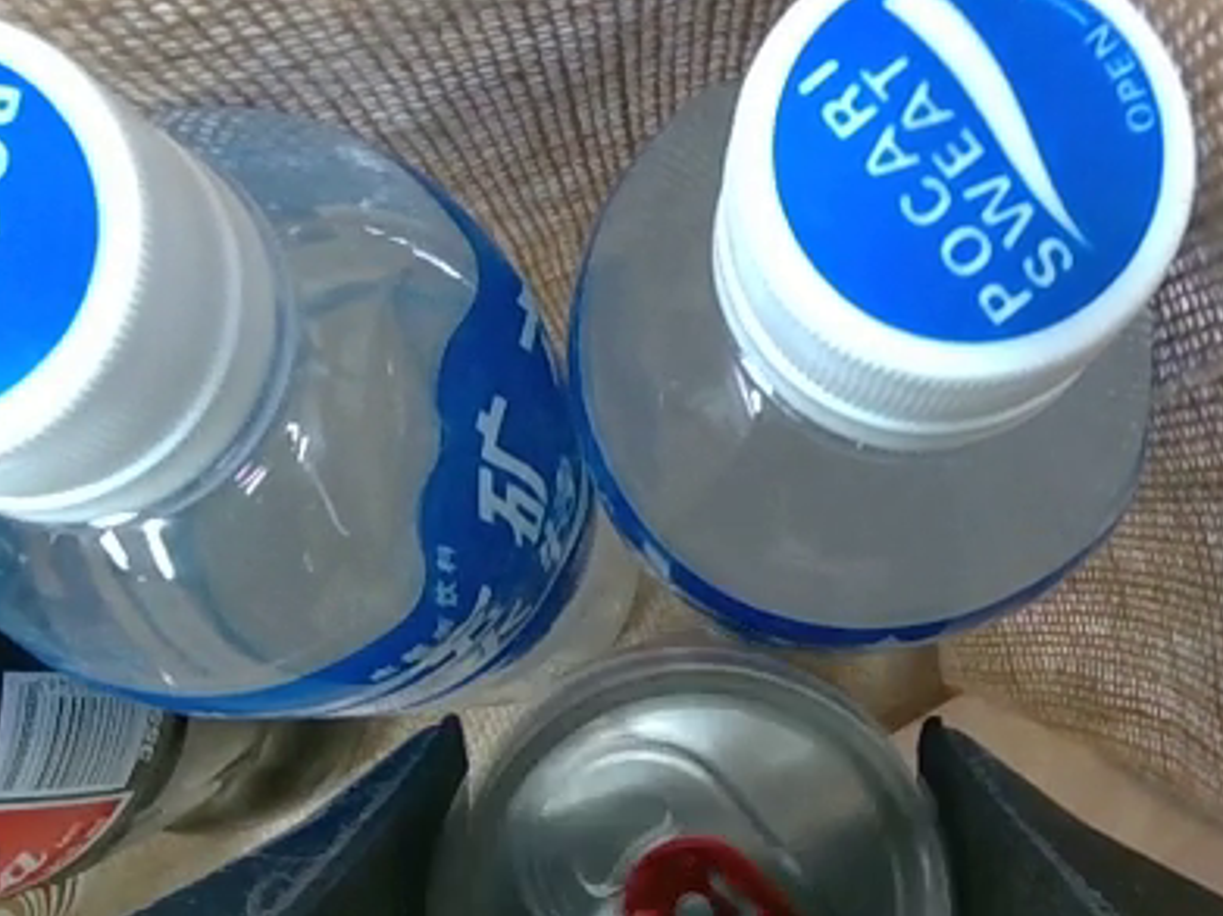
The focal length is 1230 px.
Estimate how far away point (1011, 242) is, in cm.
7.6
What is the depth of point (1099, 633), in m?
0.185
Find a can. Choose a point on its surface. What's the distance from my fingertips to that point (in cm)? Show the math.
Where the fingertips would meet: at (692, 759), depth ≈ 14.9 cm
Can: at (695, 898), depth ≈ 13.2 cm
Forward = object depth − fingertip depth = 13.2 − 14.9 = -1.7 cm
Right of the fingertips ≈ 0.1 cm
Down from the fingertips ≈ 1.3 cm
Straight-line distance = √(forward² + right² + down²) = √((-1.7)² + 0.1² + 1.3²) = 2.1 cm
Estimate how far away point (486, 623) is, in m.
0.133
